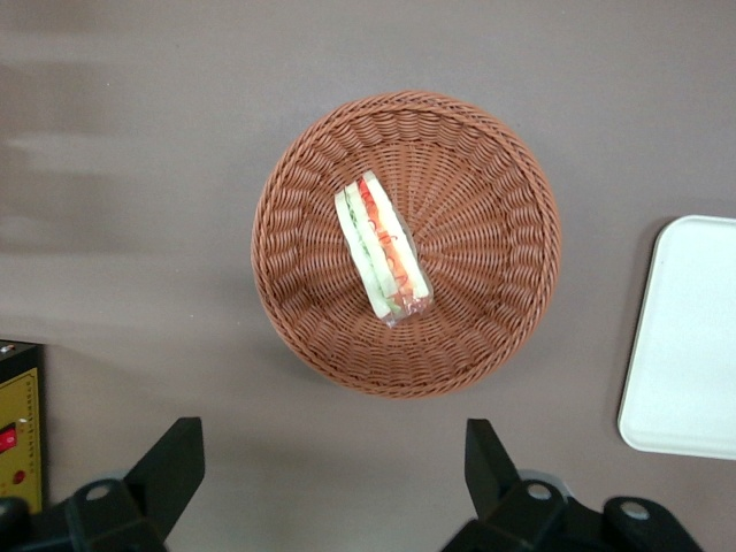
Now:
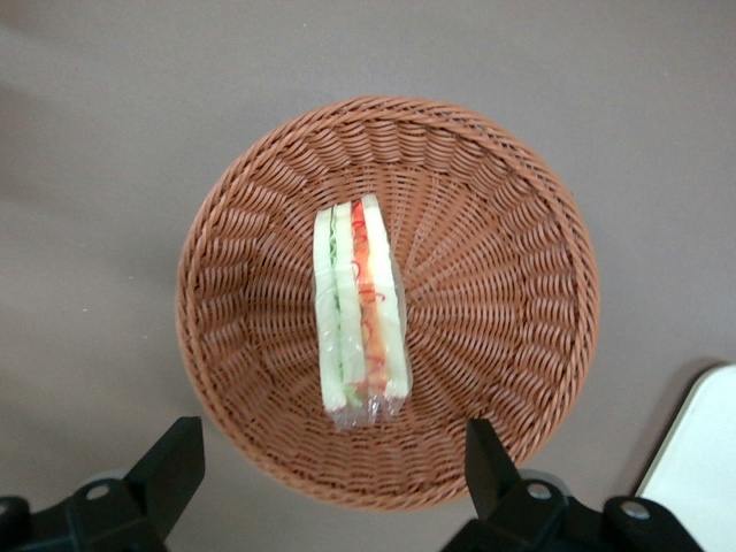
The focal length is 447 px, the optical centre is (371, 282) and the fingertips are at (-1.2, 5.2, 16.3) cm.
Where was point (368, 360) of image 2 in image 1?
[397, 279]
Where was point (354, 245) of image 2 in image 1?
[367, 209]
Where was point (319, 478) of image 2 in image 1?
[390, 384]
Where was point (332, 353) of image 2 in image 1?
[372, 282]
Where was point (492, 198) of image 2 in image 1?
[457, 147]
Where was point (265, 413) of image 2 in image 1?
[339, 350]
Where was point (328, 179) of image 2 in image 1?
[335, 170]
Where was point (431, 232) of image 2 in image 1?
[420, 185]
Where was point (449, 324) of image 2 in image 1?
[452, 249]
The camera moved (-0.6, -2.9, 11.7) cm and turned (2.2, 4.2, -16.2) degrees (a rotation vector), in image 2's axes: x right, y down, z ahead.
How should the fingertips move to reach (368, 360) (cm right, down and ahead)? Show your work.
Same point in image 1: (397, 279)
Lens distortion: small
With the camera's turn undone = (397, 279) rotated by (-2.2, -4.2, 16.2) degrees = (362, 299)
Disparity in y = 299 - 360 = -61 px
Pixels from centre = 299 - 282 = 17 px
Depth = (focal length × move down - pixels from centre × move ahead) / disparity = (447 × (-2.9) - 17 × 11.7) / (-61) = (-1296.3 - 198.9) / (-61) = -1495.2 / (-61) = 24.5 cm
Right of the camera = (x - centre x) × depth / focal length = (368 - 371) × 24.5 / 447 = -0.2 cm
Down from the camera = (y - centre y) × depth / focal length = (360 - 282) × 24.5 / 447 = 4.3 cm
Offset = (right, down, depth) - fingertips = (-0.2, 4.3, 24.5) - (-1.2, 5.2, 16.3) = (1.0, -0.9, 8.2) cm
Between the fingers? no
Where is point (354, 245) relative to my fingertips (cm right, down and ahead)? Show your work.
Same point in image 1: (367, 209)
Lens distortion: small
With the camera's turn undone = (367, 209) rotated by (-2.2, -4.2, 16.2) degrees = (353, 223)
Disparity in y = 223 - 245 = -22 px
Pixels from centre = 223 - 282 = -59 px
Depth = (focal length × move down - pixels from centre × move ahead) / disparity = (447 × (-2.9) - (-59) × 11.7) / (-22) = (-1296.3 - (-690.3)) / (-22) = -606 / (-22) = 27.5 cm
Right of the camera = (x - centre x) × depth / focal length = (354 - 371) × 27.5 / 447 = -1.0 cm
Down from the camera = (y - centre y) × depth / focal length = (245 - 282) × 27.5 / 447 = -2.3 cm
Offset = (right, down, depth) - fingertips = (-1.0, -2.3, 27.5) - (-1.2, 5.2, 16.3) = (0.2, -7.5, 11.2) cm
Between the fingers? no
